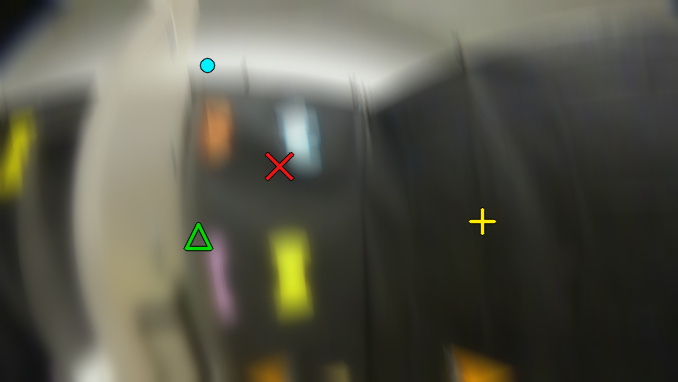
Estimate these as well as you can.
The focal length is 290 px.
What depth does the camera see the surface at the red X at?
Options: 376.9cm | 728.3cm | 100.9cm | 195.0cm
100.9cm
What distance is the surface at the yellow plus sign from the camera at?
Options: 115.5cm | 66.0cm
66.0cm
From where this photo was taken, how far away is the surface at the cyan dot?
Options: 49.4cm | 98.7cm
98.7cm
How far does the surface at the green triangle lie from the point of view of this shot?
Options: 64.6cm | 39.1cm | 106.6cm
39.1cm
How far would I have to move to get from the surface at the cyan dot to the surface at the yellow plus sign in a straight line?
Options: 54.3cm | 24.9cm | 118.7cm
118.7cm
